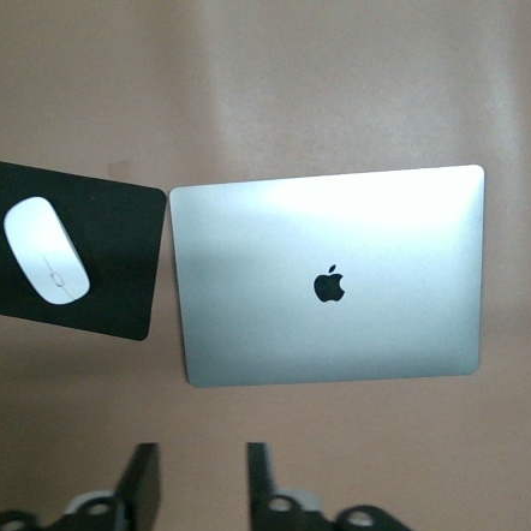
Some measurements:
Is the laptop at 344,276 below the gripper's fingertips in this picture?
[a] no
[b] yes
[a]
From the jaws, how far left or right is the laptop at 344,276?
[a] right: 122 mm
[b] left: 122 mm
[a]
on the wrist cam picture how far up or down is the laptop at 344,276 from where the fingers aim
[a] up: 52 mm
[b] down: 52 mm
[a]
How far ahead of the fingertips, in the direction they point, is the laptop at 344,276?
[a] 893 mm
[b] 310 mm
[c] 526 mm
[b]
